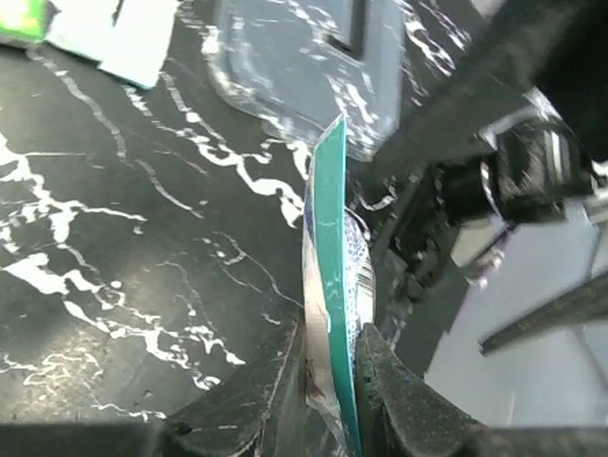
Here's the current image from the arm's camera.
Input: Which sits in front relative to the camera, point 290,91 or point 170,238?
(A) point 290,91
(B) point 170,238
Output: (B)
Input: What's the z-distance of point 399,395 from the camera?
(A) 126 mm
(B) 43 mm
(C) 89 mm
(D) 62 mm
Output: (C)
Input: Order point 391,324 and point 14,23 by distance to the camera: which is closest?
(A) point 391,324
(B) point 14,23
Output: (B)
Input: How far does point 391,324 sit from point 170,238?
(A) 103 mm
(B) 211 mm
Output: (B)
